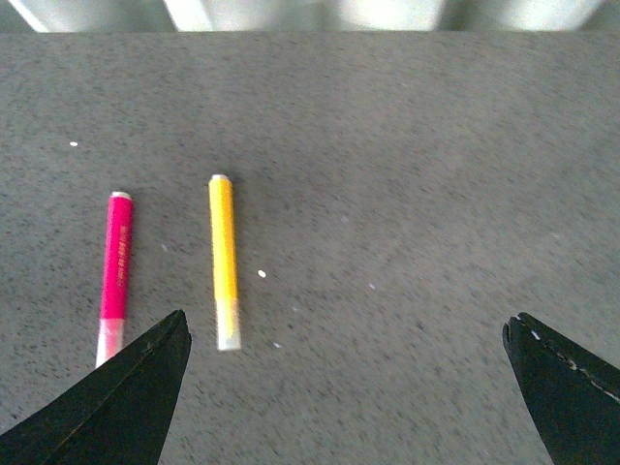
Q: Tell me how much farther the gripper must advance to line up with the pink pen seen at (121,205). Answer in cm. Number only.
A: 19.7
Q: In the left-right direction, how far is the pink pen from the fingers in cm?
A: left by 15.7
